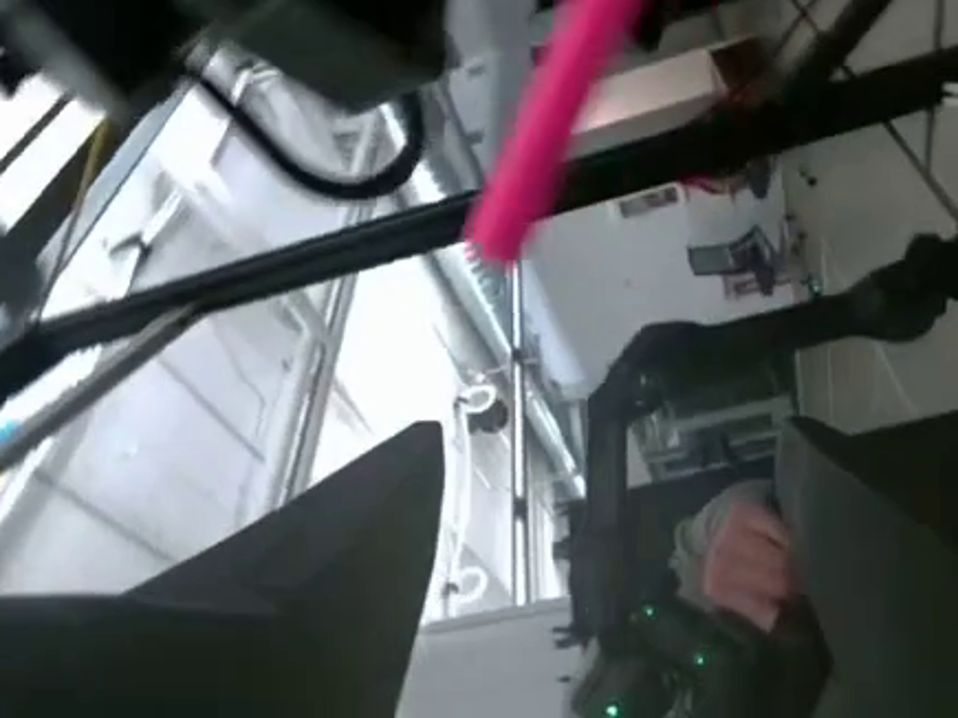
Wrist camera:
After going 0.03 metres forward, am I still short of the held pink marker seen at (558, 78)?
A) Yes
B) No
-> B)
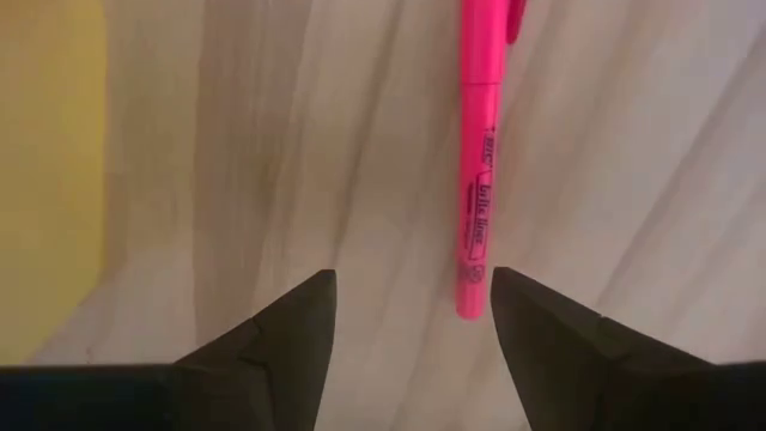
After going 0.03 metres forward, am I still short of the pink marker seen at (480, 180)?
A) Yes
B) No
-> B)
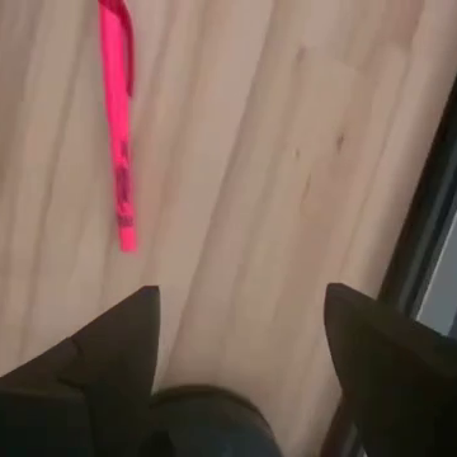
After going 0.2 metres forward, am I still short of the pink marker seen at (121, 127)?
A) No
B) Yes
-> A)
